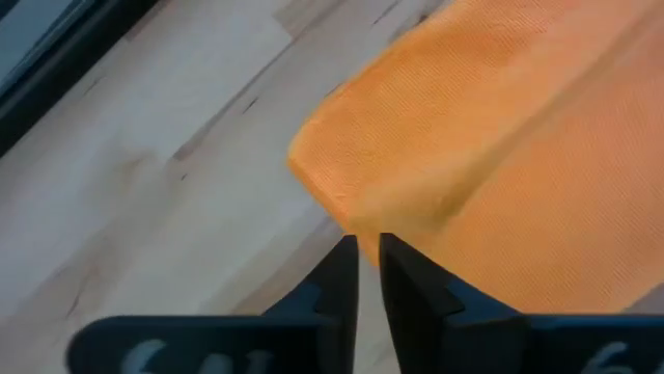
Approach-axis distance from fingertips to the cloth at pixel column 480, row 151, please. (Unit: cm) Leave out the unit. -> 7
How far to the left or right of where the gripper is pointing is the cloth, in cm? Leave out the unit. Positive means left. -> -7
